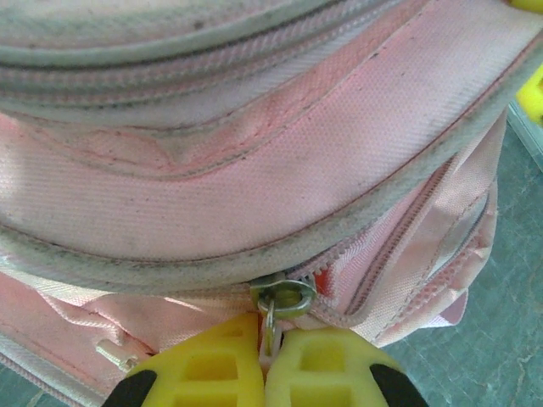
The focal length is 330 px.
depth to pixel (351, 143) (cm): 6.4
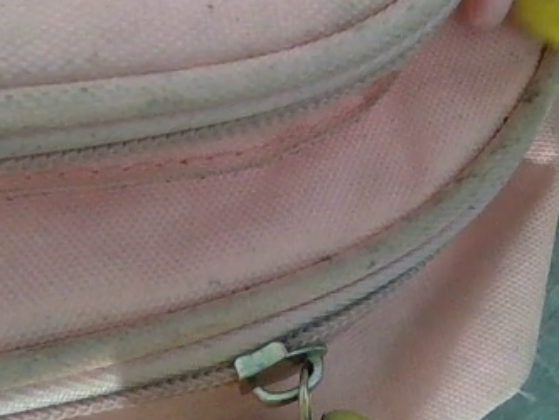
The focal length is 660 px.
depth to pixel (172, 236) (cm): 10.1
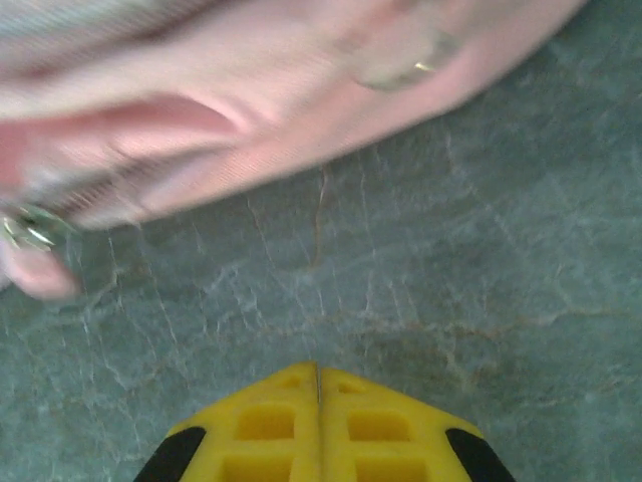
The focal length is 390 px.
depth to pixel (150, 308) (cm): 13.9
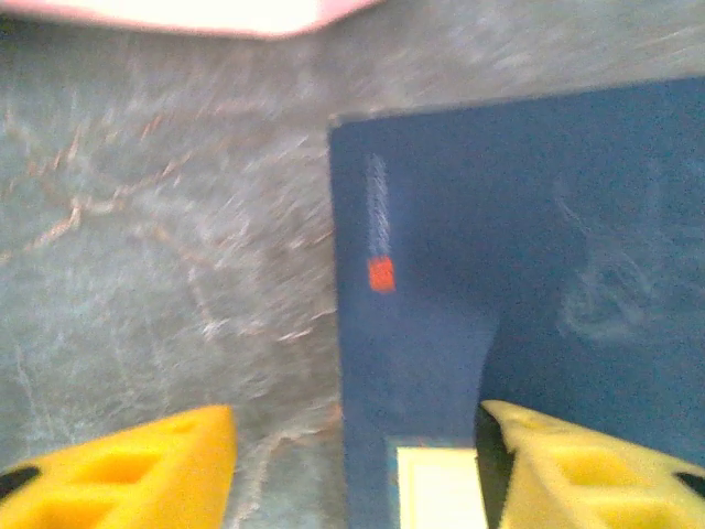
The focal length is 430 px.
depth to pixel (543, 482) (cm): 6.1
